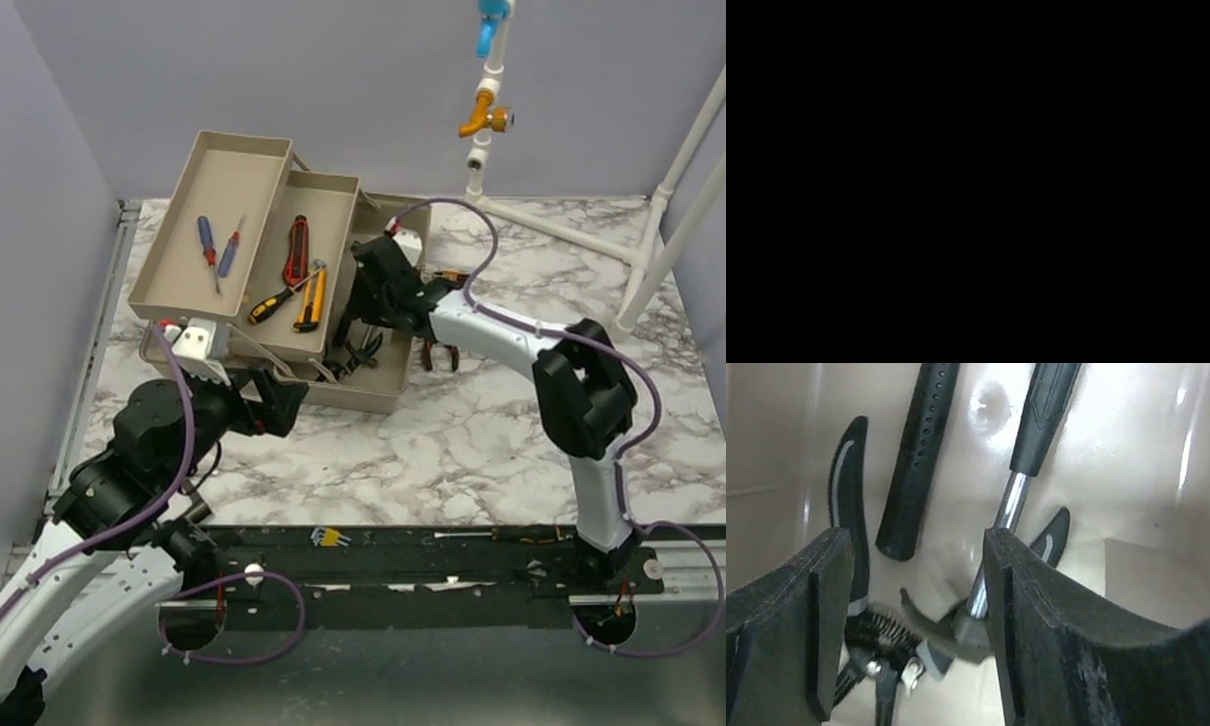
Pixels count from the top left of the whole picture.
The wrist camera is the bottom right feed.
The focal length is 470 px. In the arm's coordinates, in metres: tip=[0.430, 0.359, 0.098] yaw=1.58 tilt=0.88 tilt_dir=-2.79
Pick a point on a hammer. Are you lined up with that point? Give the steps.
Hammer: pixel (1054, 368)
Spot straight below the gripper: (985, 510)
Gap right in the picture ≈ 0.033 m
Gap up in the picture ≈ 0.060 m
Picture right, in the arm's axes = (cos(yaw), sin(yaw)) = (cos(1.58), sin(1.58)) = (-0.009, 1.000)
Picture up, in the arm's axes = (-sin(yaw), cos(yaw)) = (-1.000, -0.009)
Move = gap right × picture right + gap up × picture up = 0.033 × (-0.009, 1.000) + 0.060 × (-1.000, -0.009) = (-0.060, 0.032) m
Target = tip + move = (0.430, 0.359) + (-0.060, 0.032) = (0.370, 0.391) m
Length of the move = √((-0.060)² + 0.032²) = 0.068 m
Lined up (within 0.02 m)? 0.068 ≥ 0.02, so no
